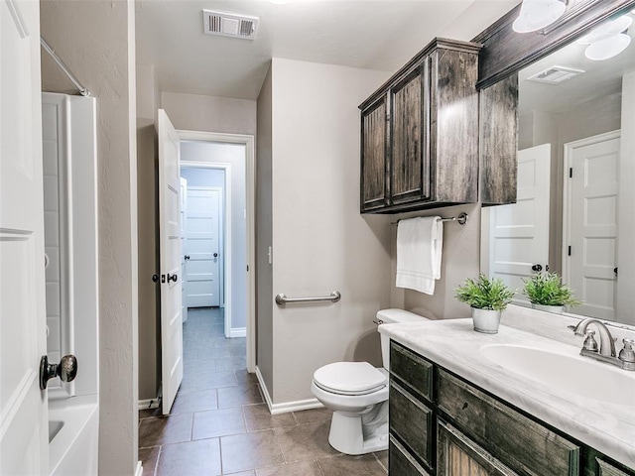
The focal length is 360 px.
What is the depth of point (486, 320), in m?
1.55
